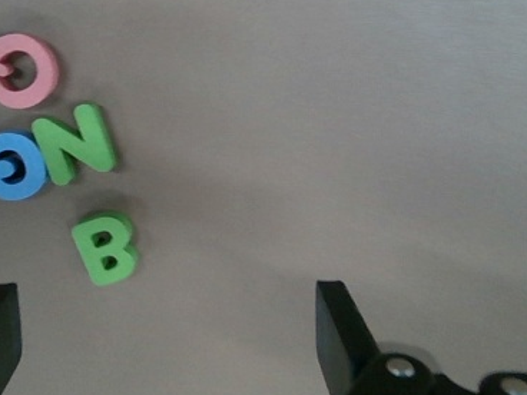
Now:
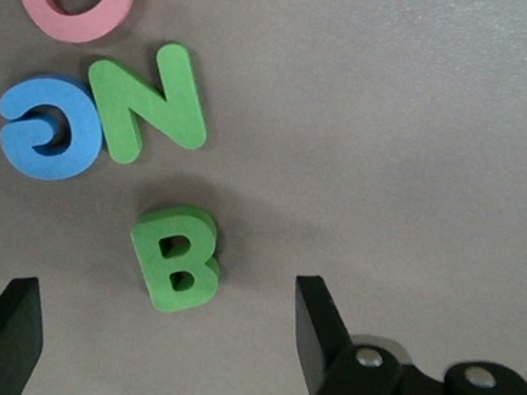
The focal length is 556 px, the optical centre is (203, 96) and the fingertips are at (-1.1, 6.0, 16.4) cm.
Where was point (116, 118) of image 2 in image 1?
[53, 155]
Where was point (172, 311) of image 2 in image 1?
[105, 284]
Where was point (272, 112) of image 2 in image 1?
[159, 142]
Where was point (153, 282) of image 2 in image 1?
[90, 265]
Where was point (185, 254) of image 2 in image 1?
[109, 244]
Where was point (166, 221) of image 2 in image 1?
[94, 221]
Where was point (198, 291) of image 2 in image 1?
[121, 269]
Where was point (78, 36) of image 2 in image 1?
[22, 104]
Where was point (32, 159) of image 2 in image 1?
[2, 187]
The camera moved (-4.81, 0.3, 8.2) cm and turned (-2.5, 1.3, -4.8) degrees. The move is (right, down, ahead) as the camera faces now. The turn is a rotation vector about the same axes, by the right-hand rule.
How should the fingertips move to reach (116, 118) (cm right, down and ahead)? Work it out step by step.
Match in image 1: (53, 155)
Lens distortion: small
With the camera's turn undone = (53, 155) rotated by (2.5, -1.3, 4.8) degrees = (36, 118)
Shift in x = 36 - 116 = -80 px
Pixels from centre = 36 - 203 = -167 px
Depth = (focal length * move right - pixels from centre * move ahead) / shift = (556 * (-4.81) - (-167) * 8.2) / (-80) = (-2674.36 - (-1369.4)) / (-80) = -1304.96 / (-80) = 16.3 cm
Right of the camera = (x - centre x) * depth / focal length = (116 - 203) * 16.3 / 556 = -2.6 cm
Down from the camera = (y - centre y) * depth / focal length = (118 - 96) * 16.3 / 556 = 0.6 cm
From the fingertips = (right, down, depth) - fingertips = (-2.6, 0.6, 16.3) - (-1.1, 6.0, 16.4) = (-1.5, -5.4, -0.1) cm
Would the fingertips close on that exact spot? no
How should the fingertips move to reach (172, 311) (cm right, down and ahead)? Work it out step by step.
Match in image 1: (105, 284)
Lens distortion: small
With the camera's turn undone = (105, 284) rotated by (2.5, -1.3, 4.8) degrees = (79, 249)
Shift in x = 79 - 172 = -93 px
Pixels from centre = 79 - 203 = -124 px
Depth = (focal length * move right - pixels from centre * move ahead) / shift = (556 * (-4.81) - (-124) * 8.2) / (-93) = (-2674.36 - (-1016.8)) / (-93) = -1657.56 / (-93) = 17.8 cm
Right of the camera = (x - centre x) * depth / focal length = (172 - 203) * 17.8 / 556 = -1.0 cm
Down from the camera = (y - centre y) * depth / focal length = (311 - 96) * 17.8 / 556 = 6.9 cm
From the fingertips = (right, down, depth) - fingertips = (-1.0, 6.9, 17.8) - (-1.1, 6.0, 16.4) = (0.1, 0.9, 1.4) cm
Would the fingertips close on that exact spot? maybe
